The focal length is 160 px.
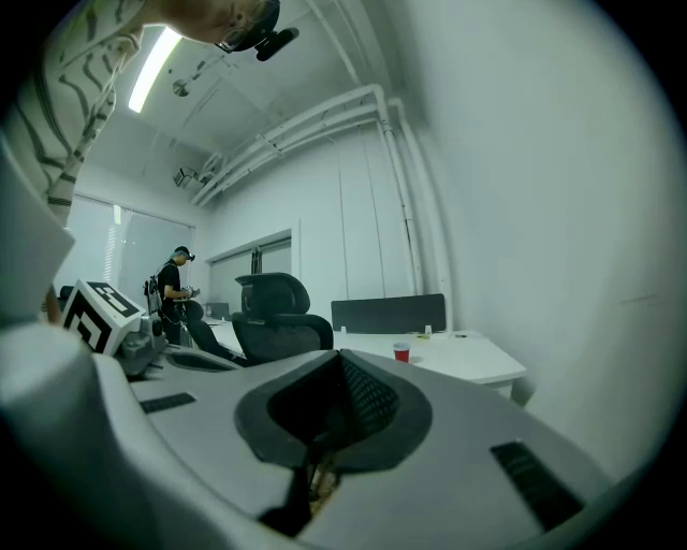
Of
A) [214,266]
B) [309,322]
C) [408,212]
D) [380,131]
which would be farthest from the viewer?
[214,266]

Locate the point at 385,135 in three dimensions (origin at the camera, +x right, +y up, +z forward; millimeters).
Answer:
(434, 1313, 1294)

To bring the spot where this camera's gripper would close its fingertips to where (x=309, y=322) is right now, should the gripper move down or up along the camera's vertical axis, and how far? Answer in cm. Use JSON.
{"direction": "down", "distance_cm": 11.7}

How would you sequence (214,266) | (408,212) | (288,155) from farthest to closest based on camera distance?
(214,266) > (288,155) > (408,212)

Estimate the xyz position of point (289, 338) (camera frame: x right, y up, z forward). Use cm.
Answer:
(-18.7, -24.7, 54.1)

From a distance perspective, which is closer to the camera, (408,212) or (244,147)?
(408,212)

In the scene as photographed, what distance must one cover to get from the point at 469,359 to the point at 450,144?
139.6 cm

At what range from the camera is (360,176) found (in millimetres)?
1408

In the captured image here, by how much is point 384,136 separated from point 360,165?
0.395m

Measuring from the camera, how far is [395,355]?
0.588 meters

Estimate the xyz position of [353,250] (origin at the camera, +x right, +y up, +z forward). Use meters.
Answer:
(0.102, 0.163, 1.361)

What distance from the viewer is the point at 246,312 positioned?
52.7 centimetres

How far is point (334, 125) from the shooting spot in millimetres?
1457

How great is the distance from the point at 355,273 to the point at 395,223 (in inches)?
20.22

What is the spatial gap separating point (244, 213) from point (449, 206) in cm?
252.4

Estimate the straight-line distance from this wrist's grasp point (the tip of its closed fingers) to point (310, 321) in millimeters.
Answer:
422

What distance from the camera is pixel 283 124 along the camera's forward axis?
133.5cm

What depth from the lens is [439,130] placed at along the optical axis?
3.245 ft

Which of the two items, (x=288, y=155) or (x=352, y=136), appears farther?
(x=288, y=155)

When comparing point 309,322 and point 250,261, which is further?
point 250,261

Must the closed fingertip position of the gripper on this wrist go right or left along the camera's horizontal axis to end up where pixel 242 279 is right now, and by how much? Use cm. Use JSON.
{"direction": "left", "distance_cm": 35.8}

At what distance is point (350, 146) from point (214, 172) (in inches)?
91.86

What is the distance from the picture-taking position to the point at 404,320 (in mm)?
1020

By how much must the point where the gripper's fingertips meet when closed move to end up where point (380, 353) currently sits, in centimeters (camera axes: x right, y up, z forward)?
(19.8, -35.8, 62.5)

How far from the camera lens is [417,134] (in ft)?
4.044

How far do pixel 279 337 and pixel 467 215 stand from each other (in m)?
1.426

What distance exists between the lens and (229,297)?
228.4 cm
